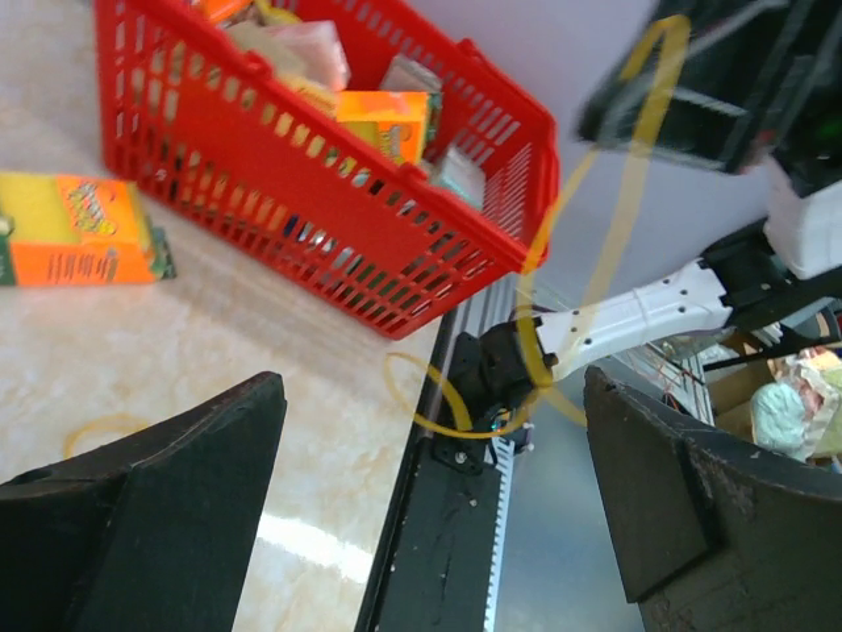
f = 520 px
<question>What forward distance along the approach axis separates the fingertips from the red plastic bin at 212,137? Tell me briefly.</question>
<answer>13.4 in ahead.</answer>
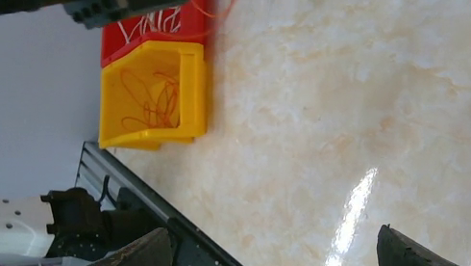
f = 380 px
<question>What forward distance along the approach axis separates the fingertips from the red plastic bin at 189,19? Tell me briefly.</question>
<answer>15.2 in ahead.</answer>
